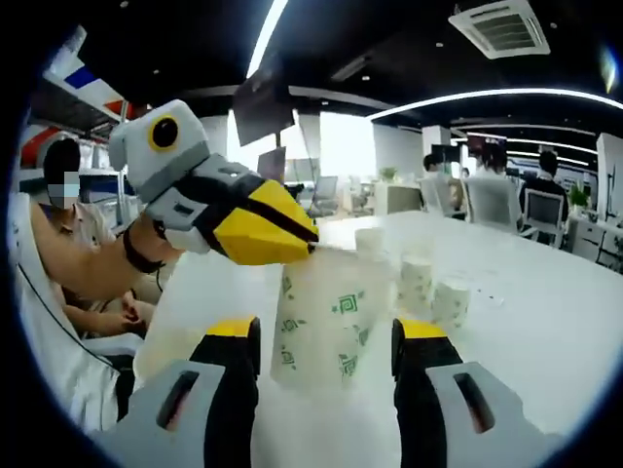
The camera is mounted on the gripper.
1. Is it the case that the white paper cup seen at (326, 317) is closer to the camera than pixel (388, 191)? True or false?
True
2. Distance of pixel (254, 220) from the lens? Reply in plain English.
Maybe 0.11 m.
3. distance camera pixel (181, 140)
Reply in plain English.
Around 0.12 m.
